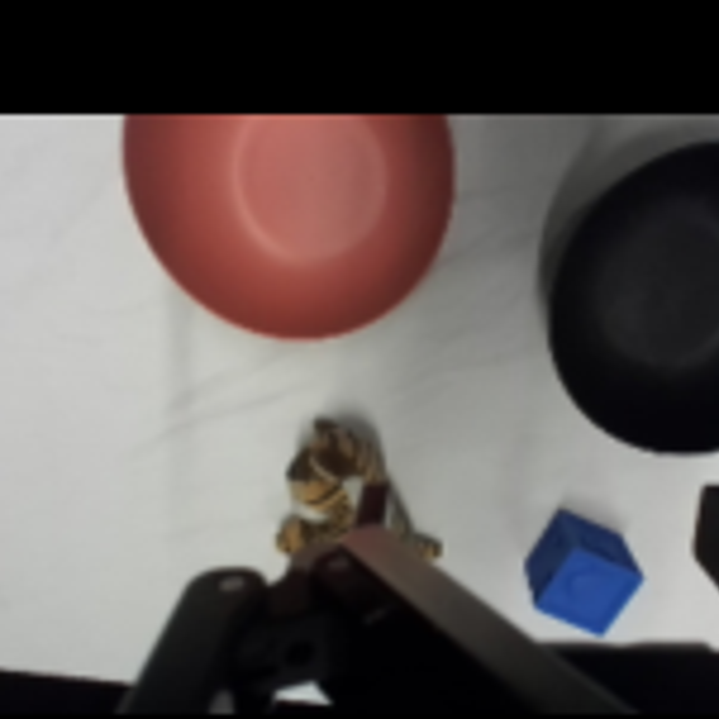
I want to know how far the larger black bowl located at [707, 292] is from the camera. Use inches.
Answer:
I'd say 14.0 inches.
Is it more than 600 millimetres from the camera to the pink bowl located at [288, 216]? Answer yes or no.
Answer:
No
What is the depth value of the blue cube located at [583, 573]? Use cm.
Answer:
35.9 centimetres or so.
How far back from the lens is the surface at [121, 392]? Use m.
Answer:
It's about 0.426 metres away.
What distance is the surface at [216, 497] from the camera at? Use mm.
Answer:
Maybe 437 millimetres.
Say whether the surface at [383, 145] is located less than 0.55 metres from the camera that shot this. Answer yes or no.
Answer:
Yes
